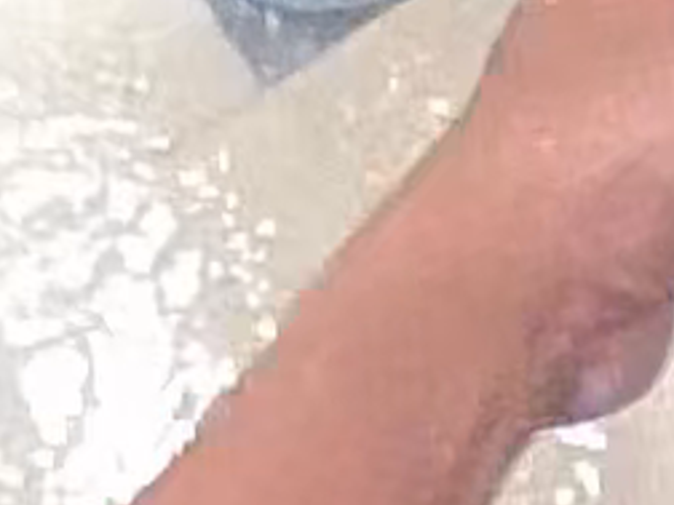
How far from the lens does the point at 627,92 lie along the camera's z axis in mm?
360

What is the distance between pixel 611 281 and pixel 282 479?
0.074m

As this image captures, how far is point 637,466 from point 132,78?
0.240 m

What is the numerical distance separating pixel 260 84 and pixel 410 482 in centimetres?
44.1

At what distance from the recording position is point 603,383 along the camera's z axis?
370 millimetres

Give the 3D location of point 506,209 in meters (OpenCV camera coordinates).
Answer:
(0.030, -0.007, 0.347)

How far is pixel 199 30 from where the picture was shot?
766mm

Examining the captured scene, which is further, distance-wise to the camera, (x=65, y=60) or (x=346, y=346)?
(x=65, y=60)

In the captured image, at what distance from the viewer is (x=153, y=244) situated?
0.749m

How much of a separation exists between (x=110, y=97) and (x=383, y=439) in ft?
1.455

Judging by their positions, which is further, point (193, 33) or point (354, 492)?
point (193, 33)

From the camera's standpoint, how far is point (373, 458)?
33.4 centimetres

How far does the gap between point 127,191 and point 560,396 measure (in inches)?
16.11

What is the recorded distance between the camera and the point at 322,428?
33.1cm

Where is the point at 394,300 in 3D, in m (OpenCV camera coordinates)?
(0.010, 0.008, 0.339)

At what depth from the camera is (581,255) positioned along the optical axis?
0.355 metres

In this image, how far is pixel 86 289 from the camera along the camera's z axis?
74.5 cm

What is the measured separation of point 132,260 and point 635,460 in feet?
0.656

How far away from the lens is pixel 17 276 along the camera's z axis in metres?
0.748

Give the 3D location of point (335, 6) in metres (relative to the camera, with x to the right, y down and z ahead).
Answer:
(-0.001, -0.095, 0.772)
